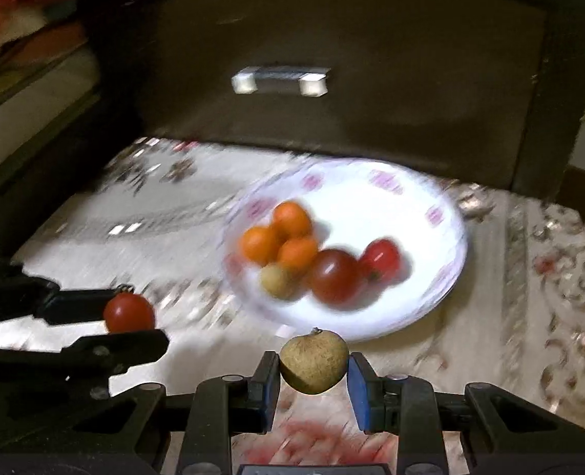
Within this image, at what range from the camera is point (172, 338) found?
0.856ft

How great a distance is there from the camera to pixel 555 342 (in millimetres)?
206

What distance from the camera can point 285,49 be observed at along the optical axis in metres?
0.318

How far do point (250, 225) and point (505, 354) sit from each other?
21.4 centimetres

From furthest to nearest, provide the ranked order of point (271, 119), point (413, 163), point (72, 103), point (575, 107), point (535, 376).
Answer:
point (72, 103) → point (271, 119) → point (413, 163) → point (575, 107) → point (535, 376)

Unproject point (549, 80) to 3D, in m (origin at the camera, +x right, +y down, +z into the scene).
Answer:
(0.198, -0.130, 0.229)

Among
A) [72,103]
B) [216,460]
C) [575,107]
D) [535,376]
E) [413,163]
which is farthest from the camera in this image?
[72,103]

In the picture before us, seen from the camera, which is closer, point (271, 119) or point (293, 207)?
point (293, 207)

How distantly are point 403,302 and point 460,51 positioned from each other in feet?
0.660

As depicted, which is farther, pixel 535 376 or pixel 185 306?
pixel 185 306

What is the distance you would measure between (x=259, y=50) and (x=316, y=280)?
0.753 feet

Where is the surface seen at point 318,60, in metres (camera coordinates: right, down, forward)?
(0.021, -0.159, 0.314)

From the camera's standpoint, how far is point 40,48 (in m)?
0.342

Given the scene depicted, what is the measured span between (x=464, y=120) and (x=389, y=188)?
0.300 ft

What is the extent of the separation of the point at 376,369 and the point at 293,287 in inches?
3.08

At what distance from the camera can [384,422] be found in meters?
0.089

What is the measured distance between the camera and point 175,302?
0.284 meters

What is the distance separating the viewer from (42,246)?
35.5 centimetres

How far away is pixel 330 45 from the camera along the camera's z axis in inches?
11.76

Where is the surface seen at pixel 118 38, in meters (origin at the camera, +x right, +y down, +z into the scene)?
(-0.211, -0.242, 0.376)

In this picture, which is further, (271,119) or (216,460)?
(271,119)

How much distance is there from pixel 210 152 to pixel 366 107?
187 mm

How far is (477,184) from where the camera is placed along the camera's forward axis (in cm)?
32.6
